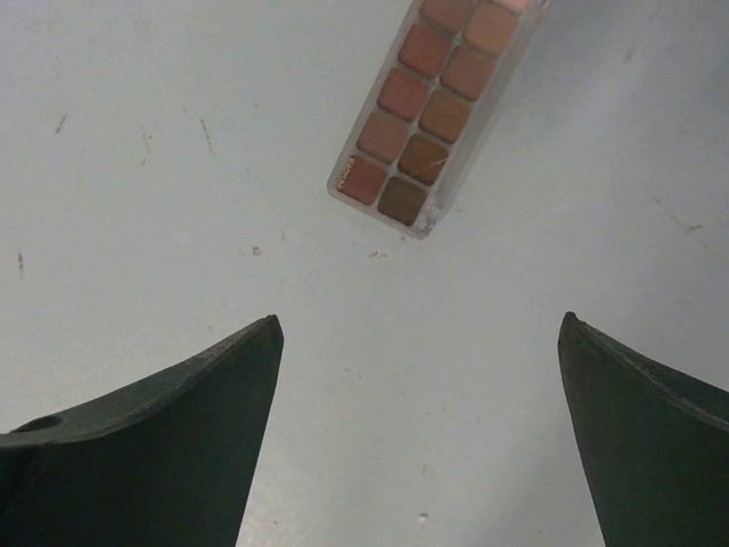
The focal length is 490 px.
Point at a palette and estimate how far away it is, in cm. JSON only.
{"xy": [460, 42], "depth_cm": 21.8}
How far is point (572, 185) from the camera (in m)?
0.233
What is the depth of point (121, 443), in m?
0.070
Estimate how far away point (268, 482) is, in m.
0.264
